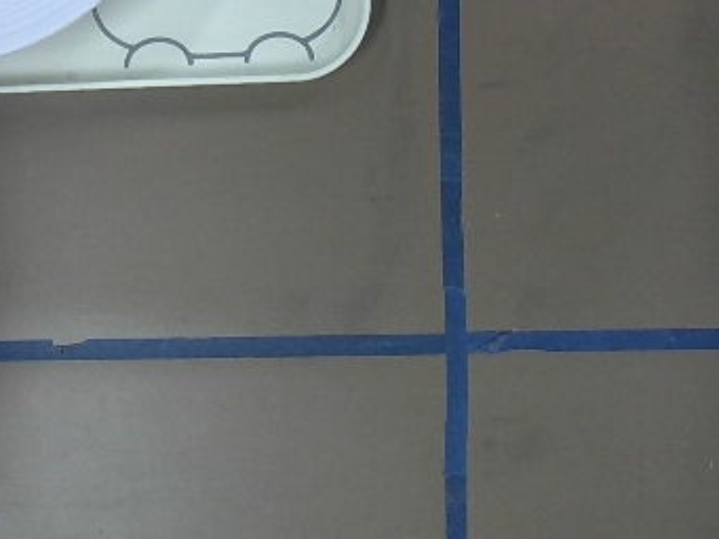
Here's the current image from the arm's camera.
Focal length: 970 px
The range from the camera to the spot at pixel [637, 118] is 45 cm.
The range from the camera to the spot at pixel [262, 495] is 47 cm.
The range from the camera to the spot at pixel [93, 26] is 45 cm.
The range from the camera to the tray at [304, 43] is 45 cm.
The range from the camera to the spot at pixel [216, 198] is 45 cm.
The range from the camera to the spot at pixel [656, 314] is 45 cm.
